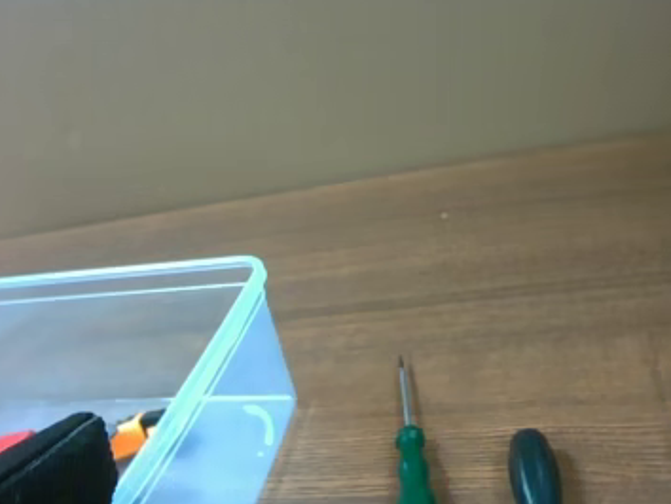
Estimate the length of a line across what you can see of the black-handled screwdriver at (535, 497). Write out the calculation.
Real span: about 2.0 cm
Endpoints: (515, 501), (560, 494)
Apparent span = sqrt((560 - 515)^2 + (501 - 494)^2) = 46 px
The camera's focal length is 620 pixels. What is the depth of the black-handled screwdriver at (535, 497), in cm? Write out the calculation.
Distance = focal length * real span / apparent span = 620 * 2.0 / 46 = 27.0 cm
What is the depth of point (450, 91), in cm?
60.3
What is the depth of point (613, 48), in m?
0.570
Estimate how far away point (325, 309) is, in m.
0.456
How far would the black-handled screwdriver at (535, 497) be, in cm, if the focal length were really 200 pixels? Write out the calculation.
Distance = focal length * real span / apparent span = 200 * 2.0 / 46 = 8.7 cm
